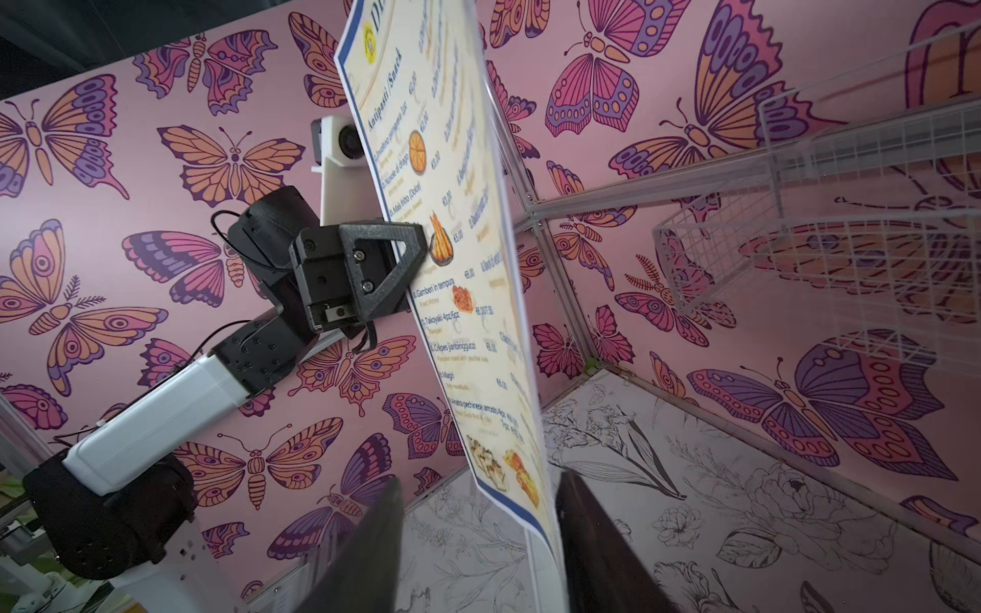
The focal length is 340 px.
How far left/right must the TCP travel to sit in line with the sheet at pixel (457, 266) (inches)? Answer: 0.6 in left
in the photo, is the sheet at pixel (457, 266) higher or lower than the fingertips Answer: higher
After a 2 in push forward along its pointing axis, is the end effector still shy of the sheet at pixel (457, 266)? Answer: yes
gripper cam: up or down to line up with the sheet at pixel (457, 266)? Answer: up
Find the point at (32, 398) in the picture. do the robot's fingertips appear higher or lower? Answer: lower
